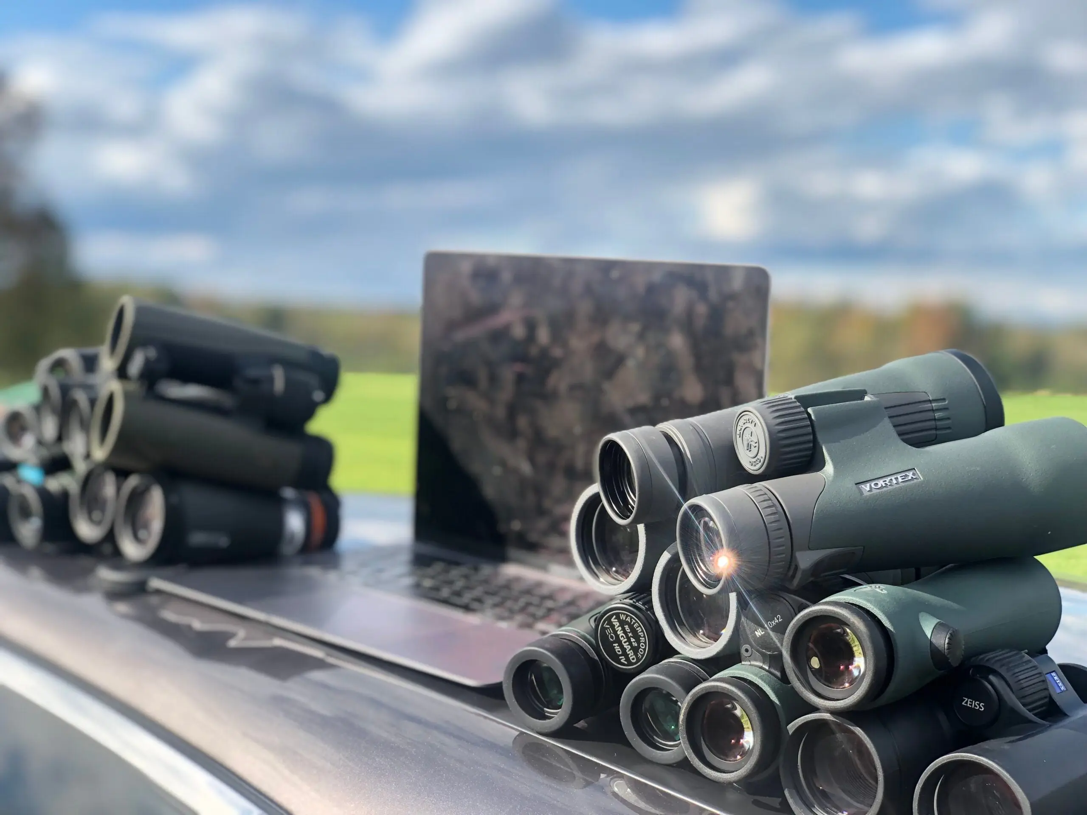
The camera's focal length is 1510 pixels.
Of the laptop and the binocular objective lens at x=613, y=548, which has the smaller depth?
The binocular objective lens.
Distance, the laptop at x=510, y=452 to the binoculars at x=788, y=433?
43.8 centimeters.
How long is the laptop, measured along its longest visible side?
34.3 centimeters.
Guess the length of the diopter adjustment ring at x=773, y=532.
3.9 centimeters.
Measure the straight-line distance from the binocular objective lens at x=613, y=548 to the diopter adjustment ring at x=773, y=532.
10.4 centimeters.
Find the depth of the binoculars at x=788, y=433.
61.1 centimeters.
